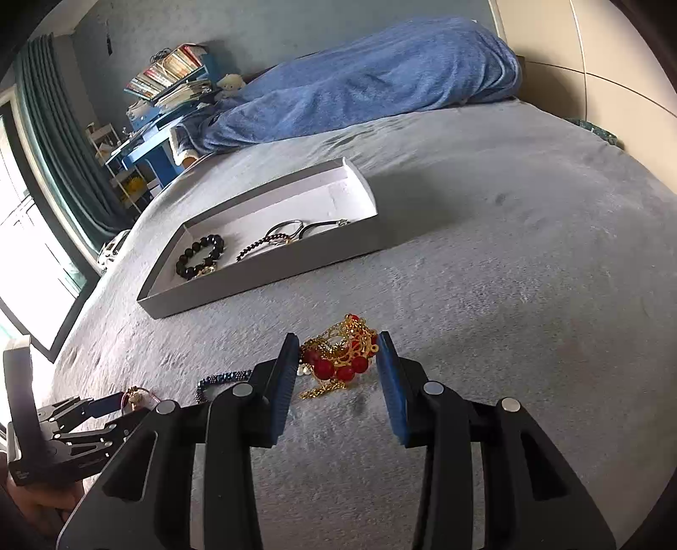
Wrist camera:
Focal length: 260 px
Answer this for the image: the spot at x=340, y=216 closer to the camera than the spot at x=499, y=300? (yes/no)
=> no
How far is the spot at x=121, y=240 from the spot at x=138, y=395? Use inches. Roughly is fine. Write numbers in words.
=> sixty-five inches
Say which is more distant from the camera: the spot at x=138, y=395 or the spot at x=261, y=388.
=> the spot at x=138, y=395
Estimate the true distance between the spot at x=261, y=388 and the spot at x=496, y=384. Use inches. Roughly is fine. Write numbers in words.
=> five inches
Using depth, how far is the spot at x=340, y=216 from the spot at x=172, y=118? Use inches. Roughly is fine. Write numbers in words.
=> fifty-six inches
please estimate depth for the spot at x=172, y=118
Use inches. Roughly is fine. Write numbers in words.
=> forty-one inches
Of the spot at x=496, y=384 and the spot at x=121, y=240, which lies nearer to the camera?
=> the spot at x=496, y=384
